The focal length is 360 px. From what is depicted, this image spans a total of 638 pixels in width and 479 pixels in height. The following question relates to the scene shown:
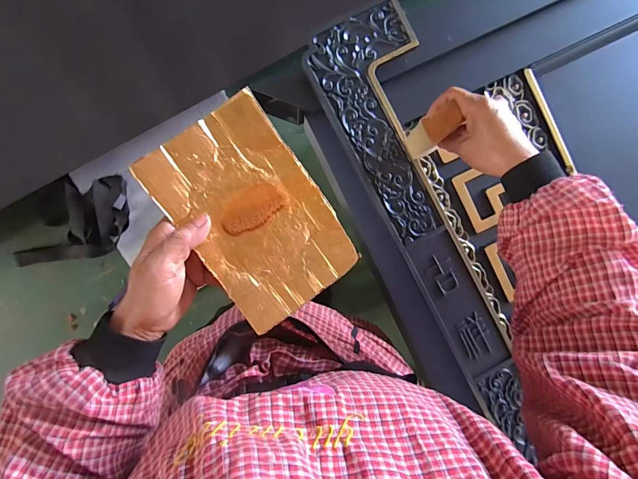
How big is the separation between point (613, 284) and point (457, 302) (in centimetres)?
18.6

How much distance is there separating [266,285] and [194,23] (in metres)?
1.046

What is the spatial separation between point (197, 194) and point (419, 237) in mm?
282

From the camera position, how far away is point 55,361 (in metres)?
0.268

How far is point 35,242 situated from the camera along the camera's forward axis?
1.153 metres

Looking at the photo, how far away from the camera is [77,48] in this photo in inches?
38.21

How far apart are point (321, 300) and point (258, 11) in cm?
92.6

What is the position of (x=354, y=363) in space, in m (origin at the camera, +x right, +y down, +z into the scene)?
(0.037, 0.127, 0.368)

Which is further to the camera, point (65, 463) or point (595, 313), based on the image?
point (595, 313)

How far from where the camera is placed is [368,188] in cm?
45.6

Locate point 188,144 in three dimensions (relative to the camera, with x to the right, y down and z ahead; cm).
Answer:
(-10.2, -7.5, 28.4)

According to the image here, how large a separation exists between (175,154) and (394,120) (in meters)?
0.282

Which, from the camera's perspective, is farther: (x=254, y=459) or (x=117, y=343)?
(x=117, y=343)

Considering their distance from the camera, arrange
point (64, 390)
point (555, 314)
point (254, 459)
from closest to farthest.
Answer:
point (254, 459) < point (64, 390) < point (555, 314)

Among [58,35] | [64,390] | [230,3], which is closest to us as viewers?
[64,390]

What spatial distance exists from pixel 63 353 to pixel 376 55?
17.79 inches

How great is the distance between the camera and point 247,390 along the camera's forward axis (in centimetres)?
34.6

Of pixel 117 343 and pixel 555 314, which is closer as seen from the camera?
pixel 117 343

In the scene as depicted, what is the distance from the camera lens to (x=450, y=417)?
264mm

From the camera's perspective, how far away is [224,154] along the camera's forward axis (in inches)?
11.58

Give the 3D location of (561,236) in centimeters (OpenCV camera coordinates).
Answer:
(21.4, -0.3, 31.4)

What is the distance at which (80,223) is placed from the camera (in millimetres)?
1147

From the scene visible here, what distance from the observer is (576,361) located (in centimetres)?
27.3
